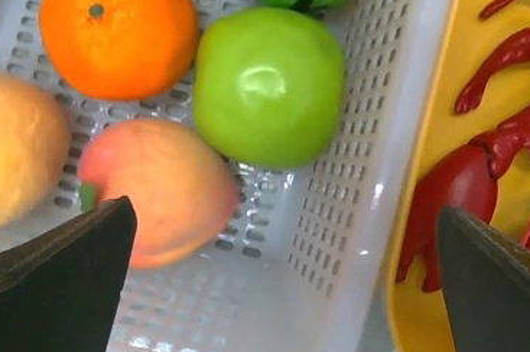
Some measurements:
sideways offset of the green toy apple @ [270, 65] from fingertips ... 1 centimetre left
the green toy apple @ [270, 65] forward offset from the gripper tips along the tool axis ... 11 centimetres
